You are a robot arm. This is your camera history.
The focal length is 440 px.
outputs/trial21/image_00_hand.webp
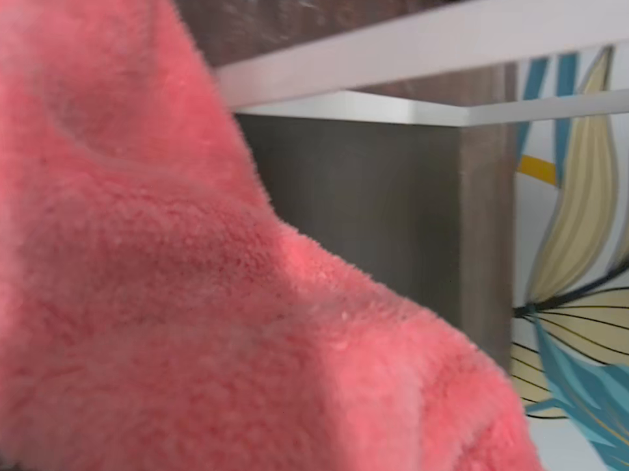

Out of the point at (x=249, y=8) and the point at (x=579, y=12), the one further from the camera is the point at (x=249, y=8).
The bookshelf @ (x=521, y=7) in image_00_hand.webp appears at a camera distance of 0.078 metres.
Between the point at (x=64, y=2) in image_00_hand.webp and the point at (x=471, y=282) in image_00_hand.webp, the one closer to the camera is the point at (x=64, y=2) in image_00_hand.webp.
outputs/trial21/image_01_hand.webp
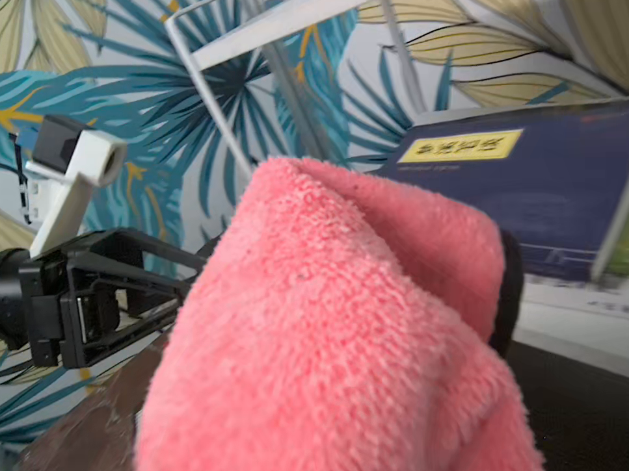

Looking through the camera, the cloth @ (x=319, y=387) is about 0.067 metres away.
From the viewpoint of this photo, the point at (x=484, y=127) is 0.325 metres away.
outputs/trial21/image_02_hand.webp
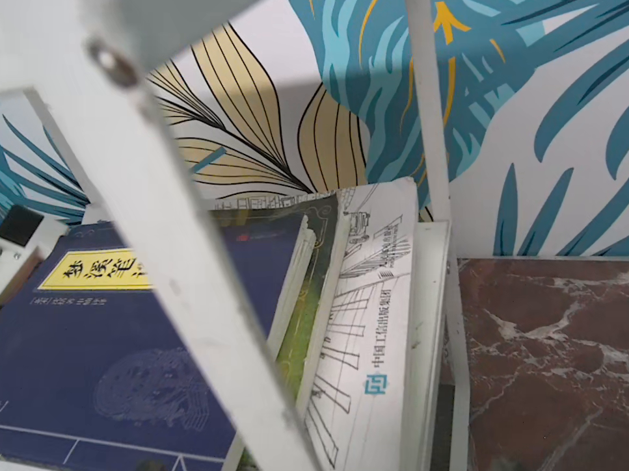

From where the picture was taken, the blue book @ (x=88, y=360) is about 0.214 metres away.
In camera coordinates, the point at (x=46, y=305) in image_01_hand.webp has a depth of 0.274 metres.
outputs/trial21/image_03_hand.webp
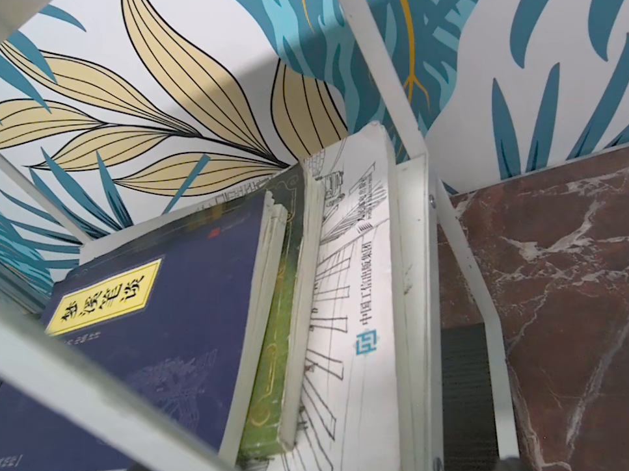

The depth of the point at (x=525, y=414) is 0.306 metres.
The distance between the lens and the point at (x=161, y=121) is 0.533 metres.
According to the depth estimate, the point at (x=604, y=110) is 0.424 metres from the camera.
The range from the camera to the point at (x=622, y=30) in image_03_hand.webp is 0.377 metres.
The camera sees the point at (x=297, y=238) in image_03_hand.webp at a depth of 0.223 metres.
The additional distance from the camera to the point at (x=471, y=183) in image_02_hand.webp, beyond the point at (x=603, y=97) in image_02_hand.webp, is 0.088 metres.
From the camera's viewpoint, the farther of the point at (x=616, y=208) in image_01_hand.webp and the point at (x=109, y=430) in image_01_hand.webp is the point at (x=109, y=430) in image_01_hand.webp.
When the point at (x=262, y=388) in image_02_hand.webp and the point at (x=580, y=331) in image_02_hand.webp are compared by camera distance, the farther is the point at (x=580, y=331) in image_02_hand.webp.
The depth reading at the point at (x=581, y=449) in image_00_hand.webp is 0.453 metres.
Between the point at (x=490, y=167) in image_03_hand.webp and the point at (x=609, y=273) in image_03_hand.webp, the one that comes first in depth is the point at (x=609, y=273) in image_03_hand.webp.
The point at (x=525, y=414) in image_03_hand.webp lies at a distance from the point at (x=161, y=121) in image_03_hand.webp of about 0.472 metres.
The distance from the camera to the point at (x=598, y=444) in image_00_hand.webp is 0.443 metres.
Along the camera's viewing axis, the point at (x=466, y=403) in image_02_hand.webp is 0.355 metres out.
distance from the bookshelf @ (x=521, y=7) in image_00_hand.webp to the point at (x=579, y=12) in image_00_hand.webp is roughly 0.010 metres
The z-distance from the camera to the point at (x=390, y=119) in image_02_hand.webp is 0.470 metres.
